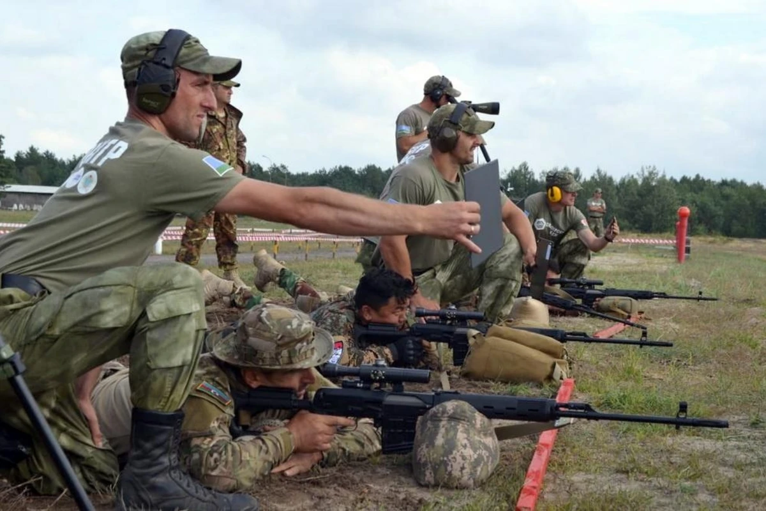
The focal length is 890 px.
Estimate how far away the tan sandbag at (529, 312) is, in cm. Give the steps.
Edges: (508, 316), (549, 316)
Actual size ≈ 37.3 cm
Size in pixels = 549 - 508 = 41 px
Distance from the camera = focal length · actual size / size in pixels = 890 · 37.3 / 41 = 809.7 cm
